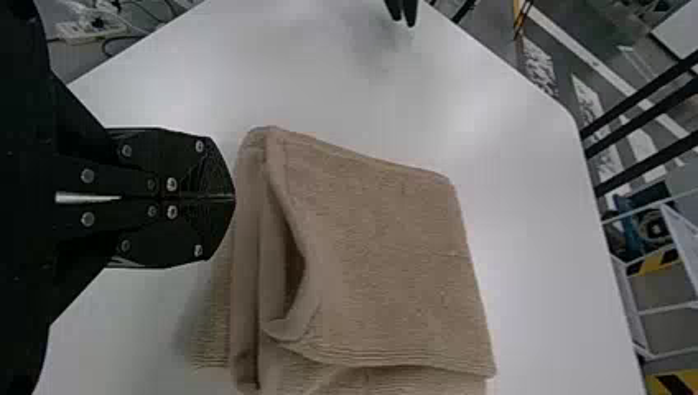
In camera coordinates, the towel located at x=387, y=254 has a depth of 276 mm.
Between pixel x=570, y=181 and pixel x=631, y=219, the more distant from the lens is pixel x=631, y=219.
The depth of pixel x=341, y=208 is 276 mm.
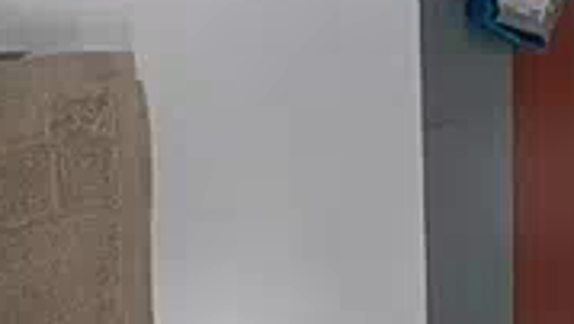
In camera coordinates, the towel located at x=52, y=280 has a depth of 299 mm.
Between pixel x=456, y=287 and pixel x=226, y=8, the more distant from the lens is pixel x=456, y=287.
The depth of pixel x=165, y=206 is 338 mm.
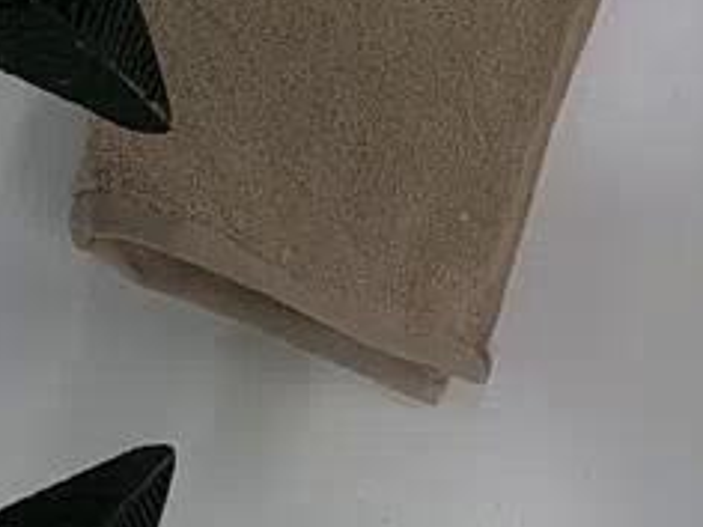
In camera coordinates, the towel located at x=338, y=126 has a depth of 252 mm.
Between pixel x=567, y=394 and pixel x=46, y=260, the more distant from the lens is pixel x=567, y=394.
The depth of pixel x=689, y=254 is 309 mm.
